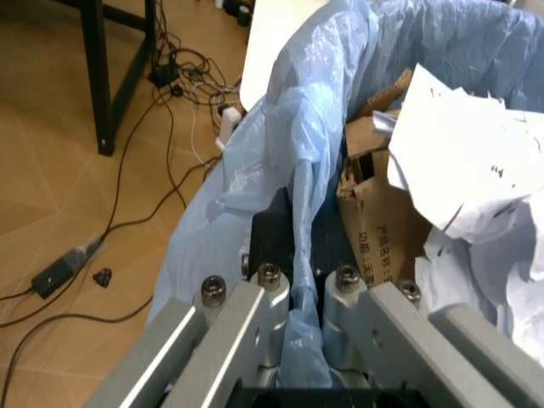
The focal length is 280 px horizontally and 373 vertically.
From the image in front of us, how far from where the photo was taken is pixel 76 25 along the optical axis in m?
1.550

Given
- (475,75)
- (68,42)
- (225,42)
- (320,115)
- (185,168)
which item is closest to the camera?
(320,115)

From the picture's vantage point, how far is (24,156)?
1.050 m

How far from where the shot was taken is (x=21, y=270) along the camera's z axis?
85.0 centimetres

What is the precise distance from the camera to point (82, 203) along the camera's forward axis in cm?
102.5

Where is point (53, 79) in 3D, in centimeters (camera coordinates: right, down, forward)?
(-103.5, -45.4, 129.8)

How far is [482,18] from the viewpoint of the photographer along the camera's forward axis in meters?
0.142

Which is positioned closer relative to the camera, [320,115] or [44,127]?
[320,115]

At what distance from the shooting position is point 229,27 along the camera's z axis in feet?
7.061

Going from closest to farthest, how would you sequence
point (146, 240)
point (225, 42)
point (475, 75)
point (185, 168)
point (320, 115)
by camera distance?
point (320, 115) → point (475, 75) → point (146, 240) → point (185, 168) → point (225, 42)

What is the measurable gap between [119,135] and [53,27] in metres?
0.746

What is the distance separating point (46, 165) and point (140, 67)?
608 mm

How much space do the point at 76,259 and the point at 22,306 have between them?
6.21 inches

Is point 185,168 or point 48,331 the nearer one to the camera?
point 48,331

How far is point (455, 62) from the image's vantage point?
15.5cm

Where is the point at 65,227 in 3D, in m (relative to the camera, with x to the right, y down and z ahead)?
(-0.725, 0.056, 0.958)

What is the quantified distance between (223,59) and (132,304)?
1403 mm

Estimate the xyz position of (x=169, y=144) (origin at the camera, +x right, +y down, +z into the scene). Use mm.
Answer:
(-484, -219, 1309)

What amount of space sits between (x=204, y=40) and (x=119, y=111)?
0.914 meters

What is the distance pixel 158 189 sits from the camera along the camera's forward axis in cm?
116.4

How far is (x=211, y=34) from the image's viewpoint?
2.006 m

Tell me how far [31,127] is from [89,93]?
10.99 inches

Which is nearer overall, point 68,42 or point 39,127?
point 39,127
